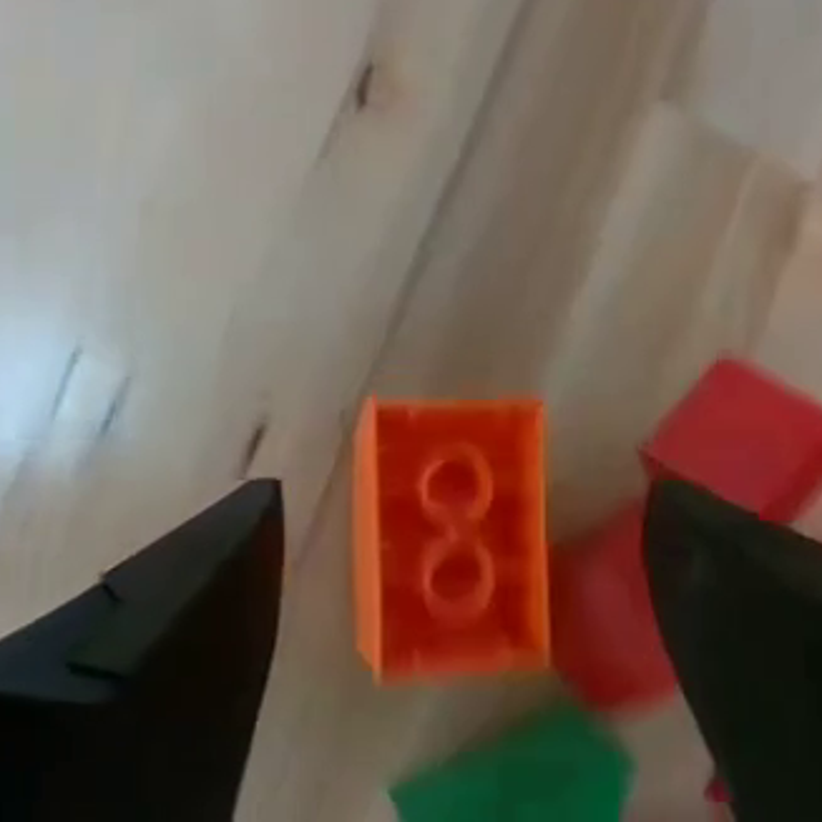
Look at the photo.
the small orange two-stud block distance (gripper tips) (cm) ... 3.4
